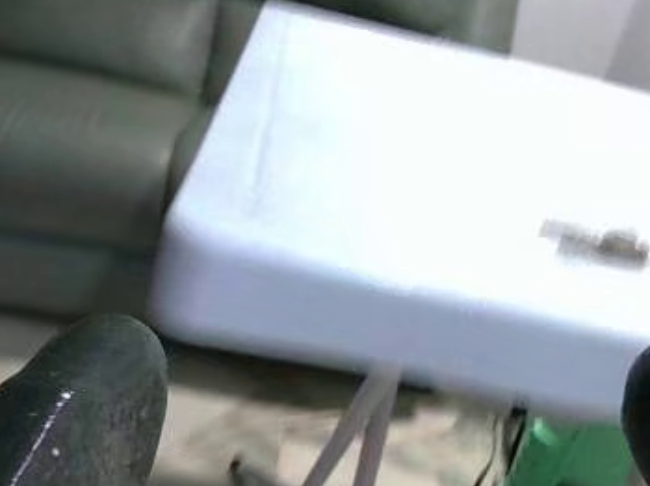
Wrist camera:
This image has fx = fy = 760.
I wonder if the spot at (x=240, y=472) is further away from the camera than the spot at (x=95, y=370). (yes/no)

yes

checking depth order, the spot at (x=221, y=234) or the spot at (x=598, y=99) nearer the camera?

the spot at (x=221, y=234)

I'd like the distance from the camera to the spot at (x=75, y=366). [cm] A rough figure will do.

8 centimetres

